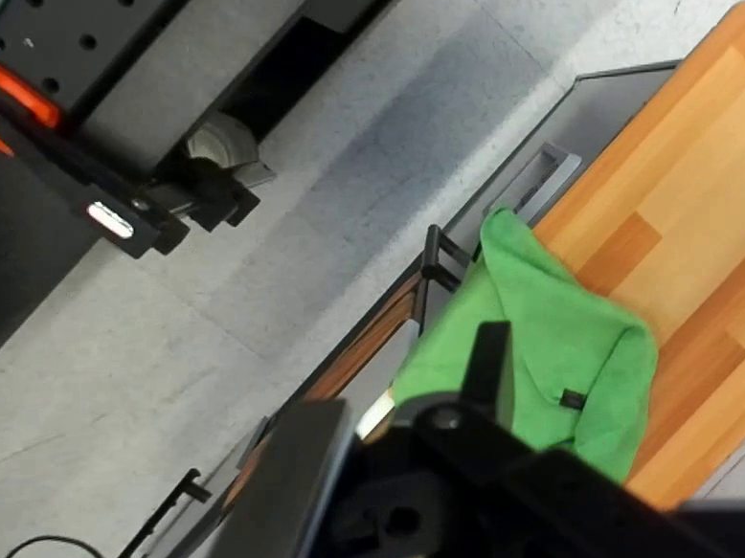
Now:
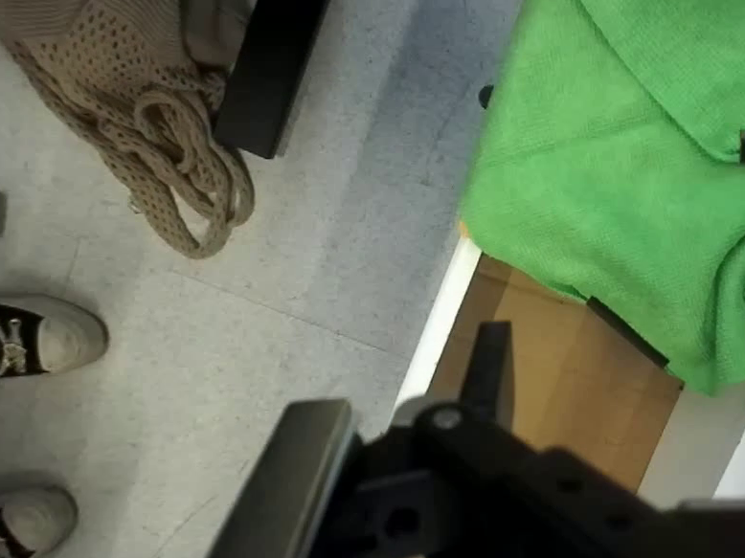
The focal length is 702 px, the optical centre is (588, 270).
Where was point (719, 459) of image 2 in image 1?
out of view
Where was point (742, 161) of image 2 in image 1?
[560, 404]
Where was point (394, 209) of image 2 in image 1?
[314, 250]
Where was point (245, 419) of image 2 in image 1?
[118, 379]
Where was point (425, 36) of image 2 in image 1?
[388, 129]
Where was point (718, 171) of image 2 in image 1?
[546, 405]
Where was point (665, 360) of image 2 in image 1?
hidden
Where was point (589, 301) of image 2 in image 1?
hidden
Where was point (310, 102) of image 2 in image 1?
[274, 145]
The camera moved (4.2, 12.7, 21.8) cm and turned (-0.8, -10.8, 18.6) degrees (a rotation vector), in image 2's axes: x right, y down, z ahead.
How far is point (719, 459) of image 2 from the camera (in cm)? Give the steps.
Same point in image 1: out of view, so can't triangulate
Depth by eye ≈ 35.0 cm
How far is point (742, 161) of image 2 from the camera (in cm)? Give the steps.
Same point in image 1: (560, 404)
Lens distortion: small
Without the rotation = (560, 404) rotated by (0.8, 10.8, -18.6) degrees = (734, 376)
Shift in y = 376 - 161 = 215 px
Pixels from centre = 376 - 270 = 106 px
Depth = (focal length × move down - pixels from centre × move ahead) / shift = (702 × 12.7 - 106 × 21.8) / 215 = (8915.4 - 2310.8) / 215 = 6604.6 / 215 = 30.7 cm
